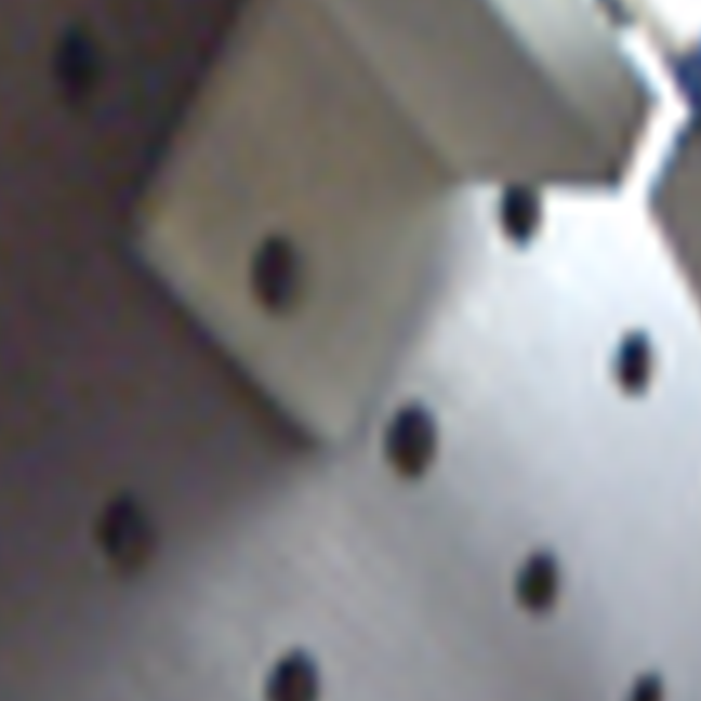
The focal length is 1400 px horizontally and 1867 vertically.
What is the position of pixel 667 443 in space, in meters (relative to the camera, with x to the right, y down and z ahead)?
(0.042, 0.010, 0.182)

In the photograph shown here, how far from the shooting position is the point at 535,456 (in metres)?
0.169

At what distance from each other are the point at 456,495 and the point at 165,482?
0.038 metres

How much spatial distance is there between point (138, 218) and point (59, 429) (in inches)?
0.69

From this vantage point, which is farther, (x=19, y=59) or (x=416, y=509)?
(x=416, y=509)

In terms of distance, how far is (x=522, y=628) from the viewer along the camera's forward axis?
0.171 metres

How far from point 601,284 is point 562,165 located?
0.036 meters

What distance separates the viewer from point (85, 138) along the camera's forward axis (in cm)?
13.4

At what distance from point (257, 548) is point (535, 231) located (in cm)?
4.6

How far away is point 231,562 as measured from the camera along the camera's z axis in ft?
0.484

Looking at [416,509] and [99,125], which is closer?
[99,125]

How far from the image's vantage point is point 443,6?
0.130 meters

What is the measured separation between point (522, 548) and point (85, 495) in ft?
0.189

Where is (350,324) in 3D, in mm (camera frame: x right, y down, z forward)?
(0, -2, 148)

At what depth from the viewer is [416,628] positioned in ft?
0.531

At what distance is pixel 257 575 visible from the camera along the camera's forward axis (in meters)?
0.149

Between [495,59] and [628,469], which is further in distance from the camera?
[628,469]

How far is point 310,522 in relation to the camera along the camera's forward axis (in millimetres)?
153

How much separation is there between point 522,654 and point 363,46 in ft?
0.204

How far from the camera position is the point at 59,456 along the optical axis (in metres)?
0.136

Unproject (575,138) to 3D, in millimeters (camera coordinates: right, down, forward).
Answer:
(22, -15, 134)
